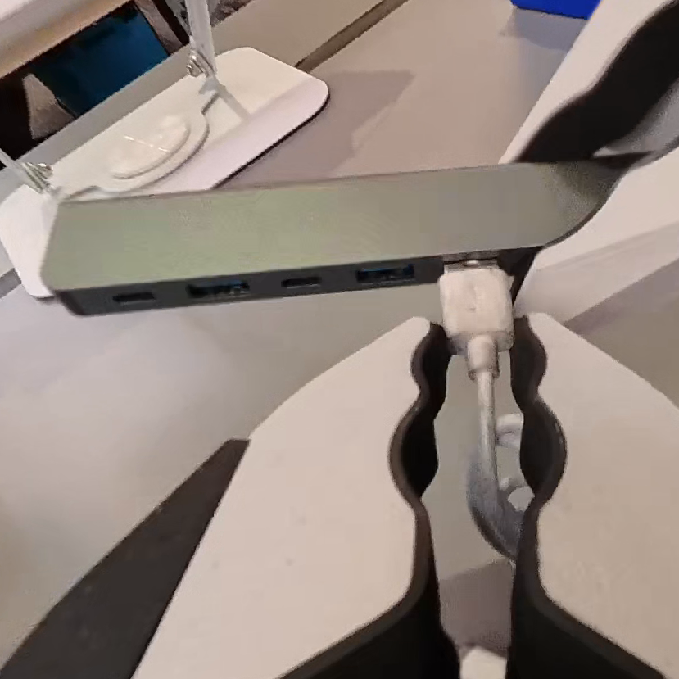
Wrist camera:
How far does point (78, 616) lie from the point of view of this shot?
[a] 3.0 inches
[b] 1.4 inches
a
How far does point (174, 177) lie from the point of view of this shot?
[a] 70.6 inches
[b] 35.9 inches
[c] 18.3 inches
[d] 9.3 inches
c
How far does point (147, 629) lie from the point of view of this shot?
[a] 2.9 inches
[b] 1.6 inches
a
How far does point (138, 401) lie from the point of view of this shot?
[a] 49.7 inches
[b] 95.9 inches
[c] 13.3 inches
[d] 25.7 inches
c
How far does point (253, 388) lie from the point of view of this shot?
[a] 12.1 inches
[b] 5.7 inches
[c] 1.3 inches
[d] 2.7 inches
a
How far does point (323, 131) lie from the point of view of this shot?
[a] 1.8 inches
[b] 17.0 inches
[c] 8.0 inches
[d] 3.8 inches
b
